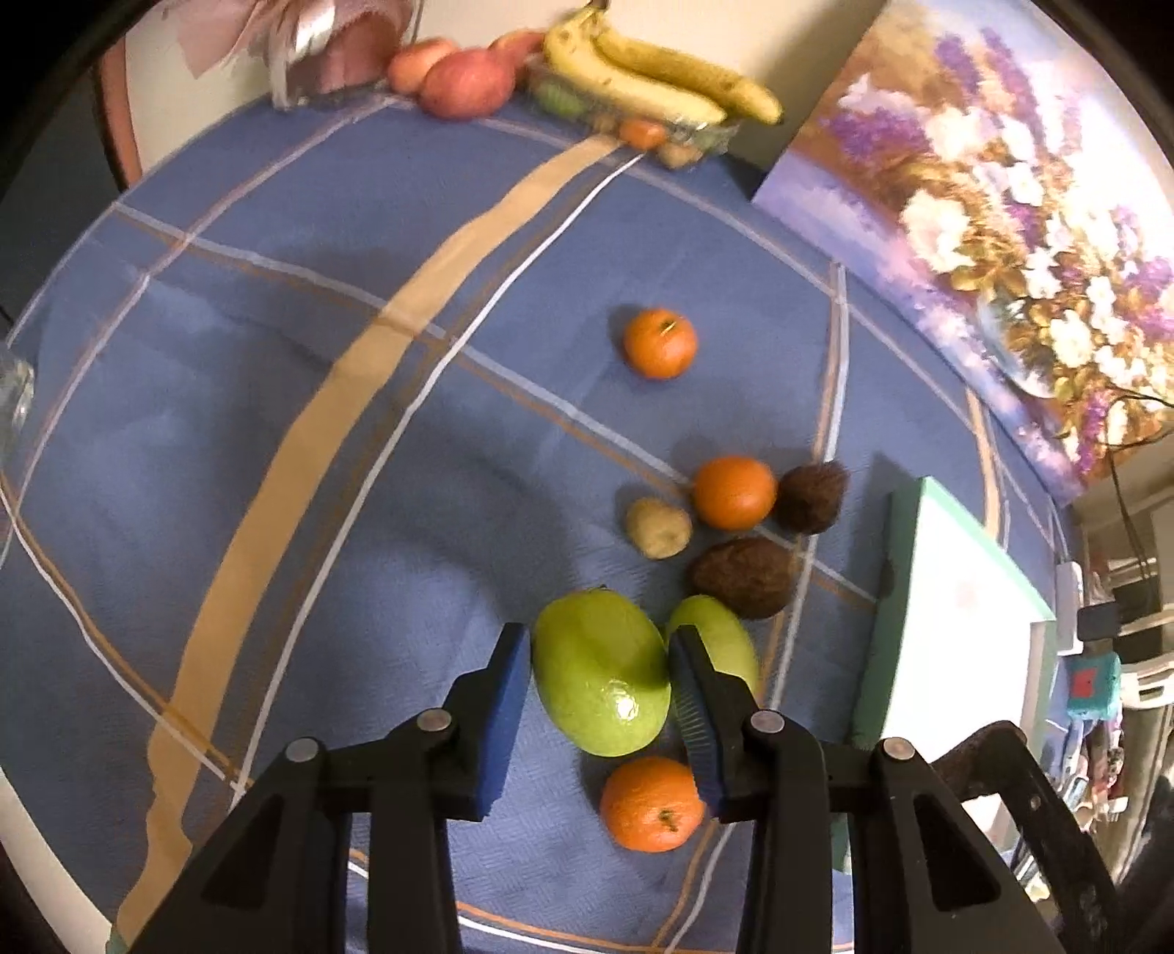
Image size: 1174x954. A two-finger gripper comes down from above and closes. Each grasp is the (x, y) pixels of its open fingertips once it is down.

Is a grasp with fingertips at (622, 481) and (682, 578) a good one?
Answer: Yes

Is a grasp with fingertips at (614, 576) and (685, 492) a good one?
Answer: No

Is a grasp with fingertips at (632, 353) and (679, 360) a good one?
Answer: No

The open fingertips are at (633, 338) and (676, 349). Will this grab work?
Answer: No

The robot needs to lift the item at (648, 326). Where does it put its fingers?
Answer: [[606, 321], [701, 384]]

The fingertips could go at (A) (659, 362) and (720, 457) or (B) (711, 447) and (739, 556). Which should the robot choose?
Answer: B

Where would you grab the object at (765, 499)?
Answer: [[692, 447], [753, 553]]

